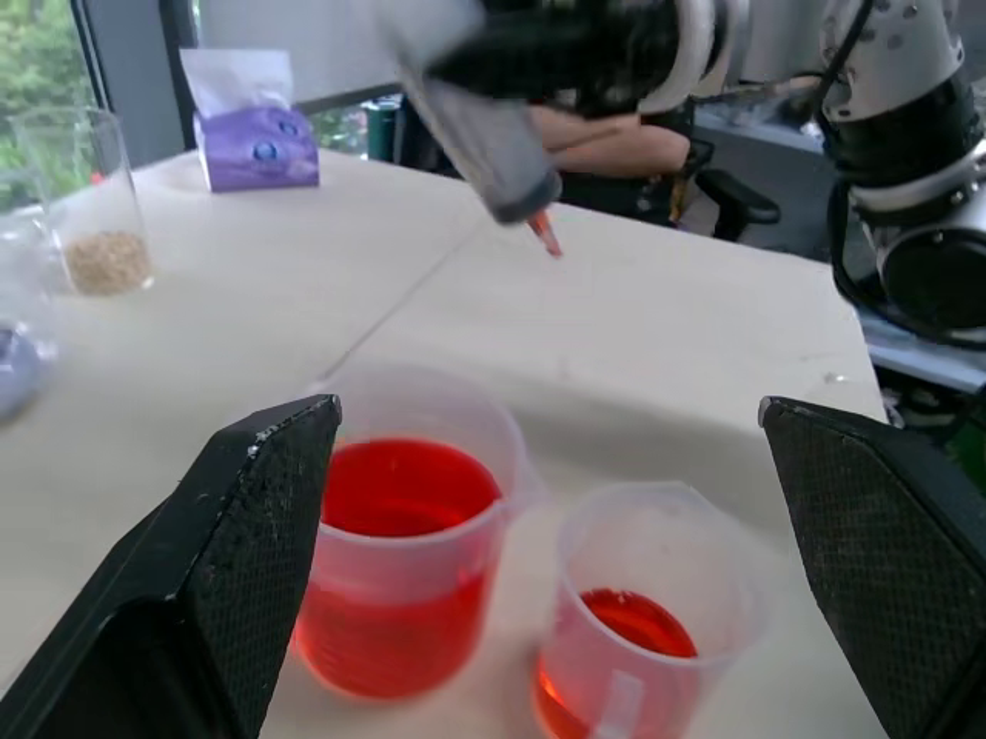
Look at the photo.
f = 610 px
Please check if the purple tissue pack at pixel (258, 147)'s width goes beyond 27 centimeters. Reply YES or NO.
NO
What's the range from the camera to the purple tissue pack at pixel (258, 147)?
Roughly 63.6 centimeters.
